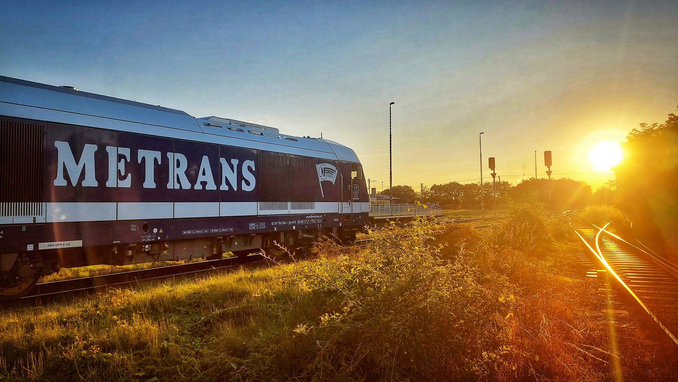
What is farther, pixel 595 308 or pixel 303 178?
pixel 303 178

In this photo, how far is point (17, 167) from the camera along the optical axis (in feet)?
23.2

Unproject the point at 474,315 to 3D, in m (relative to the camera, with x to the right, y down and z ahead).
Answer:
(1.51, 1.39, 4.12)

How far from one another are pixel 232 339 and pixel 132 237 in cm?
494

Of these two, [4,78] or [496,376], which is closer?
[496,376]

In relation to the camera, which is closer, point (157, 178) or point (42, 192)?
point (42, 192)

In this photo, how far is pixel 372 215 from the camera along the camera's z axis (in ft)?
137

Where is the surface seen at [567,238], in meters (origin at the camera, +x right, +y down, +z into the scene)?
(12.05, 2.50, 19.47)

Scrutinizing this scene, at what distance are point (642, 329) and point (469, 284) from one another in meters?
4.19

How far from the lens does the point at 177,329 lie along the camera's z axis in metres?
5.69

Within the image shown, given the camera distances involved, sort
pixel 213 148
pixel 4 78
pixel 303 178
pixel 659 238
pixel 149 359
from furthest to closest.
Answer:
pixel 659 238, pixel 303 178, pixel 213 148, pixel 4 78, pixel 149 359

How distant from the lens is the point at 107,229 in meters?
8.28

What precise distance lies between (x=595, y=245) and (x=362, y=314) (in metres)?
17.3

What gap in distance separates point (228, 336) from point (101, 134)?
229 inches

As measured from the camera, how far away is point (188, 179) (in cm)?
998

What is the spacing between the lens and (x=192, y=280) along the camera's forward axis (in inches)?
379

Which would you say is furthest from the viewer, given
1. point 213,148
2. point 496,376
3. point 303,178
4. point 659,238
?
point 659,238

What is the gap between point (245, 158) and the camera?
1155 cm

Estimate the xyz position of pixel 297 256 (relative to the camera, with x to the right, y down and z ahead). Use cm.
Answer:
(-162, 256, 1441)

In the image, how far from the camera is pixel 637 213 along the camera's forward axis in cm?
2284

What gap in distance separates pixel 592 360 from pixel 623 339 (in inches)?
49.7

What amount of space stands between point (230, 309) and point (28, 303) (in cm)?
466

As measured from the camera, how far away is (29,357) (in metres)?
4.85
